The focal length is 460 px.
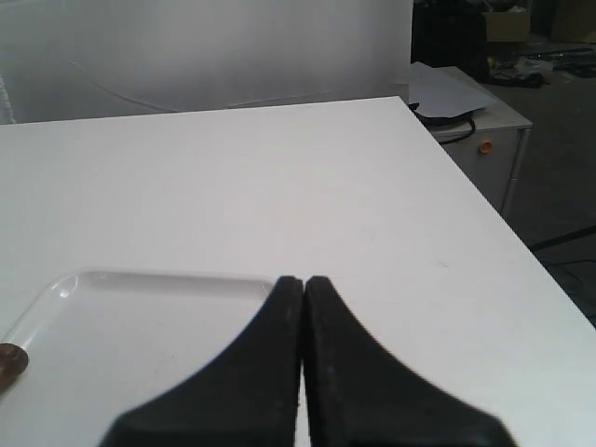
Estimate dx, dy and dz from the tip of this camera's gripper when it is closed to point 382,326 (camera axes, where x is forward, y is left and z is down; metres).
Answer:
(0.219, -0.061, 0.055)

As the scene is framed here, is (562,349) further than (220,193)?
No

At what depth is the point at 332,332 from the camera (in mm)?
86

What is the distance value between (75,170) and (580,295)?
56.01 inches

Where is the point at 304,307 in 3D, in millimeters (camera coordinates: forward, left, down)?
(99, -2, 22)

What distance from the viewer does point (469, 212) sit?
1.499 ft

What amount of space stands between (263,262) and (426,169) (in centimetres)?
23.9

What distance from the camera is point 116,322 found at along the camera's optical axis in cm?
34.9

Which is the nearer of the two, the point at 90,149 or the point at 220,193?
the point at 220,193

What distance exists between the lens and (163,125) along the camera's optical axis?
2.139ft

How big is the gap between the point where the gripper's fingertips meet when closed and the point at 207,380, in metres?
0.055

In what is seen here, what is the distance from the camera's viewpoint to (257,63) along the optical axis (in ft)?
2.465

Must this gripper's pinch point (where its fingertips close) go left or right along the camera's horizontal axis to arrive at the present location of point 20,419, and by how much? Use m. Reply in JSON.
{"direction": "left", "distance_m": 0.172}

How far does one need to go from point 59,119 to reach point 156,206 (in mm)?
404

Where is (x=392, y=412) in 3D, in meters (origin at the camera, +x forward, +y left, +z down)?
(0.058, -0.012, 0.026)

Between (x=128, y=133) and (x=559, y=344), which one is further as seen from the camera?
(x=128, y=133)

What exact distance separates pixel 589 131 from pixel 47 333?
8.806 feet

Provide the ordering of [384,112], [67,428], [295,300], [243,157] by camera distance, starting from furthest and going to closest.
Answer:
[384,112]
[243,157]
[67,428]
[295,300]

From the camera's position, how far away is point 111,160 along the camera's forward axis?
56.8 centimetres

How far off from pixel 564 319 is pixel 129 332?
320mm

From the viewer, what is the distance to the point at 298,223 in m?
0.449

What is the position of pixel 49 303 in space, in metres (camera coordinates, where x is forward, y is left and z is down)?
(0.364, 0.194, 0.077)

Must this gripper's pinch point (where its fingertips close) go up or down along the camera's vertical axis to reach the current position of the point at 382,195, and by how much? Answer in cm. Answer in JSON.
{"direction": "up", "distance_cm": 4.5}

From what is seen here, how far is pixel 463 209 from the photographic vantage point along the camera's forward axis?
0.460 m

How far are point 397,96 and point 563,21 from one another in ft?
11.614

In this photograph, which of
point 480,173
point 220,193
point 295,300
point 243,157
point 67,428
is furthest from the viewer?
point 480,173

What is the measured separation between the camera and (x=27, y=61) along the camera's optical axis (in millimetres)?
716
